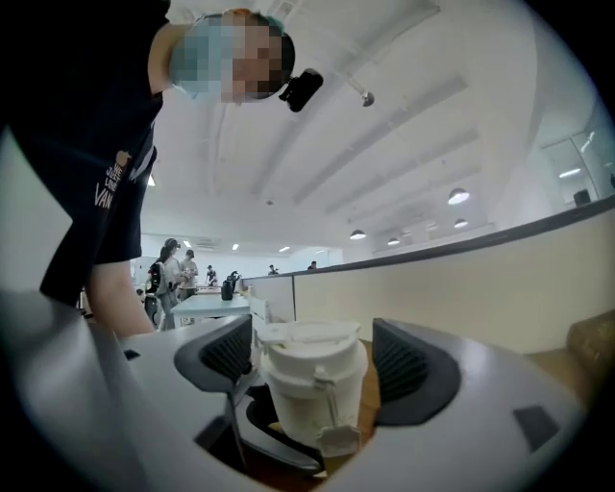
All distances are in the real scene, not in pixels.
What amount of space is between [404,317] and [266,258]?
199.82 inches

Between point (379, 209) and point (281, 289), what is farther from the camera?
point (379, 209)

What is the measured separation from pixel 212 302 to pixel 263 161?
10.246 ft

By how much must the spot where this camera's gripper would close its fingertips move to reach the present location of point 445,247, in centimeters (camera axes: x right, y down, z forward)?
(35.8, -5.1, 19.0)

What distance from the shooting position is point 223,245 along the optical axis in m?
4.487

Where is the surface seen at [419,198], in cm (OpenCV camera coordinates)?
(377.7, -167.1, 418.6)

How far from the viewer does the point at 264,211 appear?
4.314m

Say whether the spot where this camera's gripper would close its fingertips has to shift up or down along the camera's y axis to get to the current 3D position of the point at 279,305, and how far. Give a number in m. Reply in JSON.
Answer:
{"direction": "down", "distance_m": 0.378}

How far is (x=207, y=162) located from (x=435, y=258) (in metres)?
3.983

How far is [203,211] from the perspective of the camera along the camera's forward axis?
3.445 metres

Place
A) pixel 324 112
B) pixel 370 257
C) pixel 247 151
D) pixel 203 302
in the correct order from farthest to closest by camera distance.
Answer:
pixel 370 257 → pixel 247 151 → pixel 324 112 → pixel 203 302

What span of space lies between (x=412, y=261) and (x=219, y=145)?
326.2 centimetres

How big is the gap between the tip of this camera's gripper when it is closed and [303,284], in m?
0.700

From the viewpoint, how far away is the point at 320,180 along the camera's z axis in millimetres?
3799

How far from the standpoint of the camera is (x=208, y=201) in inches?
138.70

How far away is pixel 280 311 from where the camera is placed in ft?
3.285

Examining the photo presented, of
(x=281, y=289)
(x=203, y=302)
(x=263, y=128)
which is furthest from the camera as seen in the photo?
(x=263, y=128)

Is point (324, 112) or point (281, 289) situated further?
point (324, 112)

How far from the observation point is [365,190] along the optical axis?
4.143 meters

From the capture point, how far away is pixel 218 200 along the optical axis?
366.8 cm

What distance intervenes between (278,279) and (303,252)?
14.490 ft

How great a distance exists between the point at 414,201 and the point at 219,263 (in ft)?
23.014

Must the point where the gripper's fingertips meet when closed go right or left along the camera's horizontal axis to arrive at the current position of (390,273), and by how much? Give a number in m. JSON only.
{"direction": "right", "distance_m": 0.249}

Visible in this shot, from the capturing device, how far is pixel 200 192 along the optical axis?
135.25 inches

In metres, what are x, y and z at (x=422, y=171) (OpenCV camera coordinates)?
(3.066, -2.058, 3.118)

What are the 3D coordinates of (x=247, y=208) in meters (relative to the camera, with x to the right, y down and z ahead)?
(-1.873, -1.158, 4.064)

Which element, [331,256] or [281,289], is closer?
[281,289]
